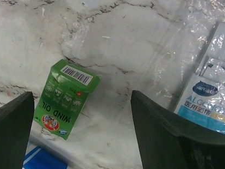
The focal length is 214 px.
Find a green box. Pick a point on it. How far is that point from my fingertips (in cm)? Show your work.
Where the fingertips would meet: pixel (81, 96), depth ≈ 14.9 cm
Green box: pixel (66, 100), depth ≈ 15.2 cm
Forward = object depth − fingertip depth = 15.2 − 14.9 = 0.3 cm
Right of the fingertips ≈ -1.1 cm
Down from the fingertips ≈ 0.3 cm
Straight-line distance = √(forward² + right² + down²) = √(0.3² + (-1.1)² + 0.3²) = 1.2 cm
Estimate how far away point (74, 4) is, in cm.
14.9
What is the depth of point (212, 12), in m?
0.130
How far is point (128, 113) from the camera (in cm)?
17.0
